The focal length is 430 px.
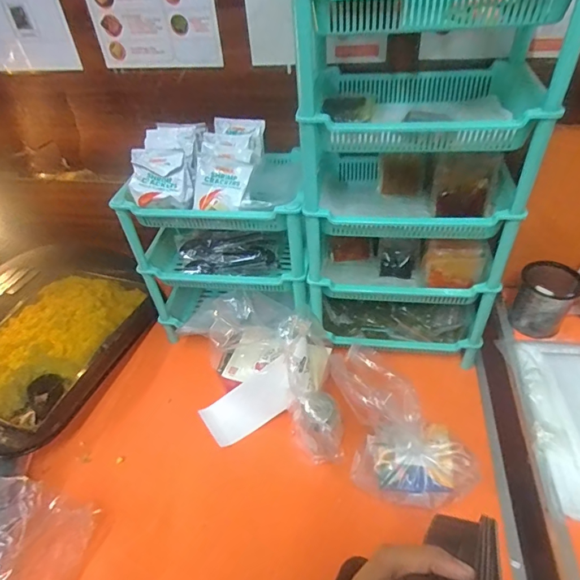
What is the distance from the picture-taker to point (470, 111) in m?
0.631

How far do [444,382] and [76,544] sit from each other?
665 mm

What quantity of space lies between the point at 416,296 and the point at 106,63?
65.4cm

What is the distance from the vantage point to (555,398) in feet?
1.994

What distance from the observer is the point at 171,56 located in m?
0.697

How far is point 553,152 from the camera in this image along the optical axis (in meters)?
0.628

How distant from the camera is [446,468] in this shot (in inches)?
23.26

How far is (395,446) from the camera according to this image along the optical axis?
0.618 meters

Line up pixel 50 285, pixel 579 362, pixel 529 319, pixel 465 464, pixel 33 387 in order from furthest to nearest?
pixel 50 285
pixel 33 387
pixel 529 319
pixel 579 362
pixel 465 464

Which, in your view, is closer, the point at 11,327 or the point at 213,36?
the point at 213,36

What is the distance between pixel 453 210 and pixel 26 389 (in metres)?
0.813

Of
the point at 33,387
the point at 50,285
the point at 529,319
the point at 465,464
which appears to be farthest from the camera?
the point at 50,285

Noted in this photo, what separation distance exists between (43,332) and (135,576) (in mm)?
506

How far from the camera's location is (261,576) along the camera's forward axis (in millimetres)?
602

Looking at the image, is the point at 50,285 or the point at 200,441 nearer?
the point at 200,441

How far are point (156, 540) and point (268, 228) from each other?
0.490 metres

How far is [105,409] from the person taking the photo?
0.800 metres

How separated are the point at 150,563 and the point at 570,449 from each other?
58.3cm

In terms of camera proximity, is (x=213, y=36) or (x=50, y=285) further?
(x=50, y=285)

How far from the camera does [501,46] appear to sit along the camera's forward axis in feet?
1.993

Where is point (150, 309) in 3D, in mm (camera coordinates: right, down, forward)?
(-303, 42, 930)

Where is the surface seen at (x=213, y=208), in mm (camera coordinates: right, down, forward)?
(-118, -126, 659)

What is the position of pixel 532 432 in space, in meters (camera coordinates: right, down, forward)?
(0.329, 0.194, 0.582)
